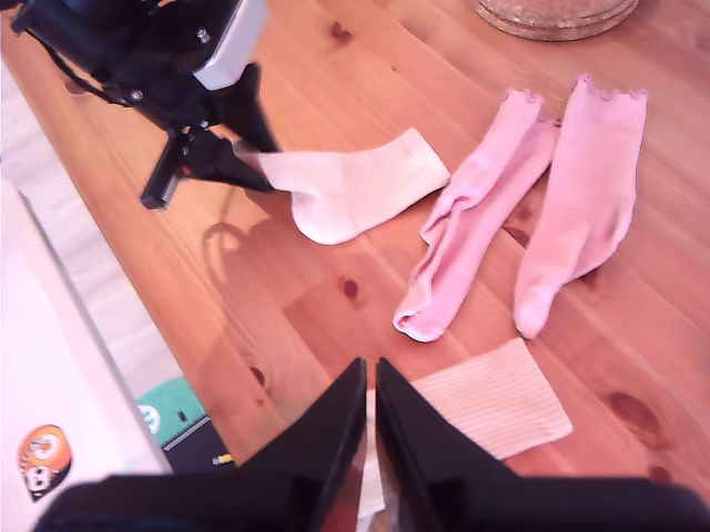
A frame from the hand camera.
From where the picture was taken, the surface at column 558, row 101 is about 47.1 cm away.
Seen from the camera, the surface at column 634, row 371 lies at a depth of 35.4 cm.
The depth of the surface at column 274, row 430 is 36.0 cm.
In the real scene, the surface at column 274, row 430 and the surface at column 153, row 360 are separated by 11.4 cm, point to point.
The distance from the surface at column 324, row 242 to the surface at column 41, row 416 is 24.3 cm.
